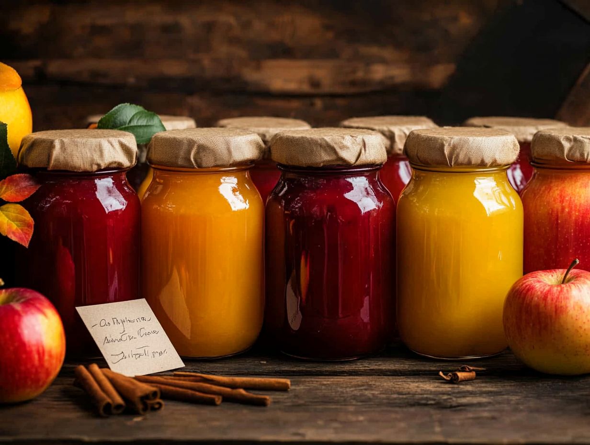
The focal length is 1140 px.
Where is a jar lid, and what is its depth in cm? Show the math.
Pixel: (78, 149)
Opposite edges: (19, 150), (137, 149)
Size in the image = √((137 − 19)² + (150 − 149)²) = 118 px
Physical size ≈ 7.2 cm
Distance from the camera = focal length × physical size / size in the image = 1140 × 7.2 / 118 = 69.6 cm
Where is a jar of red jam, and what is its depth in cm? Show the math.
Pixel: (330, 245)
Opposite edges: (328, 128), (330, 358)
Size in the image = √((330 − 328)² + (358 − 128)²) = 230 px
Physical size ≈ 14.5 cm
Distance from the camera = focal length × physical size / size in the image = 1140 × 14.5 / 230 = 71.9 cm
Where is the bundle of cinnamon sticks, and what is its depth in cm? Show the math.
Pixel: (170, 388)
Opposite edges: (74, 383), (289, 388)
Size in the image = √((289 − 74)² + (388 − 383)²) = 215 px
Physical size ≈ 12.4 cm
Distance from the camera = focal length × physical size / size in the image = 1140 × 12.4 / 215 = 65.7 cm
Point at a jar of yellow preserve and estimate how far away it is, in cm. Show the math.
Pixel: (457, 242)
Opposite edges: (450, 357), (464, 129)
Size in the image = √((464 − 450)² + (357 − 129)²) = 228 px
Physical size ≈ 14.5 cm
Distance from the camera = focal length × physical size / size in the image = 1140 × 14.5 / 228 = 72.5 cm
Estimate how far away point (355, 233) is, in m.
0.712
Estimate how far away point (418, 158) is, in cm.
71.6
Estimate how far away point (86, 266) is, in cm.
71.1
